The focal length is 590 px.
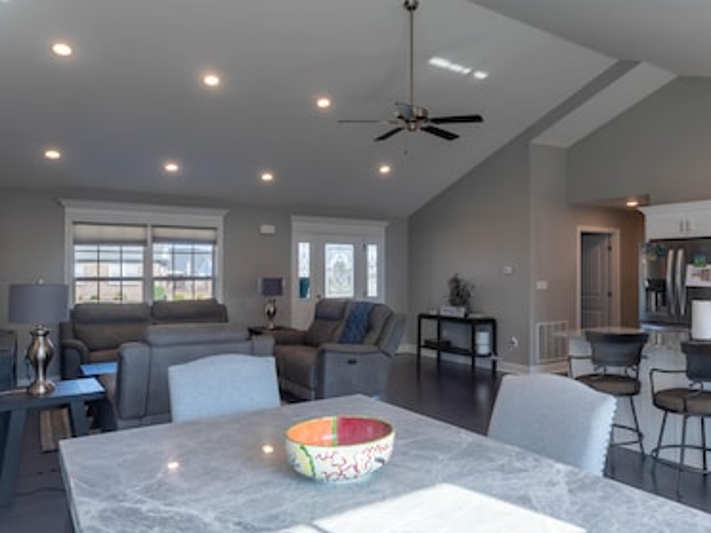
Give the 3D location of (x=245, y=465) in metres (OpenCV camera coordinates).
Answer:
(-0.29, 0.54, 1.67)

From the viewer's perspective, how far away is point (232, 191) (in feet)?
28.5

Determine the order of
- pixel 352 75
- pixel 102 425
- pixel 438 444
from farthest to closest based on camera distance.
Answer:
pixel 352 75, pixel 102 425, pixel 438 444

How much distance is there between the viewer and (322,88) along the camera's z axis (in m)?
6.34

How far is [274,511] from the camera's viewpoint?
134 cm

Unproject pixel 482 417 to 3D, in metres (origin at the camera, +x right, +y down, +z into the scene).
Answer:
(1.20, 1.41, 5.42)

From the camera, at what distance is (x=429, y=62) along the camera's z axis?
5.99 metres

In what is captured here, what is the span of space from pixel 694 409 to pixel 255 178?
6.36 meters

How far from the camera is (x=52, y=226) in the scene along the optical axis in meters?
8.10

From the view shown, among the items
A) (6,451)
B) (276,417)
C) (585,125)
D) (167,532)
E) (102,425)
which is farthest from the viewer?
(585,125)

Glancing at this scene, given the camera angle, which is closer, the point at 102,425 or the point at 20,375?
the point at 102,425

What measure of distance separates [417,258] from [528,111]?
346 centimetres

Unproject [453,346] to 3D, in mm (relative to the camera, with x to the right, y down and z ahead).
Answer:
(1453, 1165, 8483)

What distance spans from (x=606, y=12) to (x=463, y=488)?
11.8 ft

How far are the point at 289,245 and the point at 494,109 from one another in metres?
3.93

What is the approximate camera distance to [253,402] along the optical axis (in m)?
2.46

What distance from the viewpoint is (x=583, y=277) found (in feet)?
27.9

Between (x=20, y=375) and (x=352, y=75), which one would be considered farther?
(x=20, y=375)

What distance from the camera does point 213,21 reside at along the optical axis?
5207 mm

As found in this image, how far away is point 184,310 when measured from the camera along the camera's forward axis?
818 cm

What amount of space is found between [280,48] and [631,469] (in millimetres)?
4622

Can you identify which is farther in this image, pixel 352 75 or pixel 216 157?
pixel 216 157

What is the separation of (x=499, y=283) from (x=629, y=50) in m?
3.86
